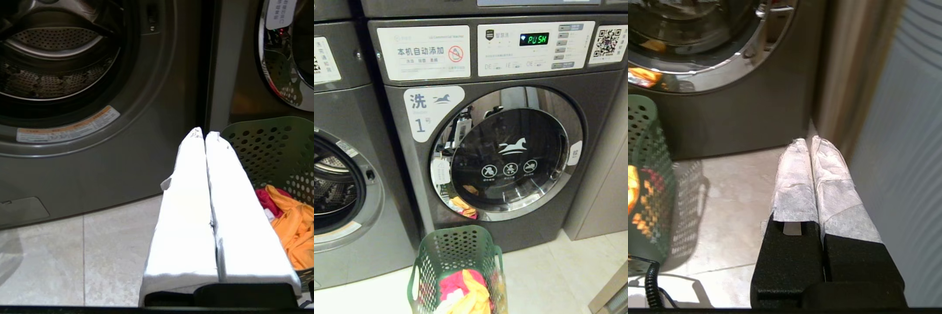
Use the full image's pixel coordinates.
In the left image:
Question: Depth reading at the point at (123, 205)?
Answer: ~949 mm

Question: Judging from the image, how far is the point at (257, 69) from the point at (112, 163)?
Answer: ~440 mm

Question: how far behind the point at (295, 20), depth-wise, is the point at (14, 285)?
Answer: ~247 mm

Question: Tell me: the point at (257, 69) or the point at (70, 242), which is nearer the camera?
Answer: the point at (257, 69)

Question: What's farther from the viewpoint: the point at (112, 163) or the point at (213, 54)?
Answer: the point at (112, 163)

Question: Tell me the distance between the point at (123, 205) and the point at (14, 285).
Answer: ~372 mm

